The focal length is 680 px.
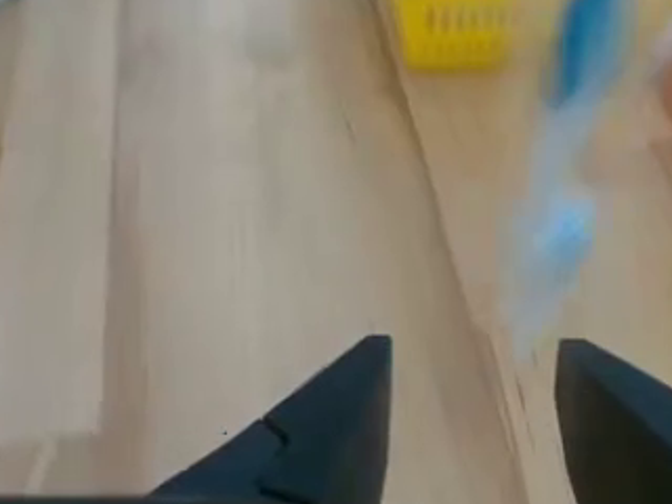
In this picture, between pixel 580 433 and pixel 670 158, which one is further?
pixel 670 158

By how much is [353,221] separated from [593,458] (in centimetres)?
21.5

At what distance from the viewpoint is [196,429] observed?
0.24 metres

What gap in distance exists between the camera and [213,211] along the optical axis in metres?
0.30

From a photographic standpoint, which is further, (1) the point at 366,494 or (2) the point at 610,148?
(2) the point at 610,148

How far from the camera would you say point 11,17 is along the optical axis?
365mm

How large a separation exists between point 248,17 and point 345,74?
6.6cm

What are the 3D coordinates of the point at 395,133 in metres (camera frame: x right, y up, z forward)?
(0.029, 0.056, 0.324)

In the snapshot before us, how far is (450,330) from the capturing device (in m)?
0.27

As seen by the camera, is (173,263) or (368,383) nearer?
(368,383)

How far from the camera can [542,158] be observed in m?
0.32

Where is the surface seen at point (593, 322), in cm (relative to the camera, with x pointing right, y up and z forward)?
(10.5, -2.9, 26.8)

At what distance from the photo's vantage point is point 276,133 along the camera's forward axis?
0.32 meters

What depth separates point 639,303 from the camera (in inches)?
10.71

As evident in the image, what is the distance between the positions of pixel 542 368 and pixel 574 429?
0.17 metres

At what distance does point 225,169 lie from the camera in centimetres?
31.1

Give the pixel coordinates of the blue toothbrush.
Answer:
(580, 97)

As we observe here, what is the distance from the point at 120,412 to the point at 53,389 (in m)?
0.03
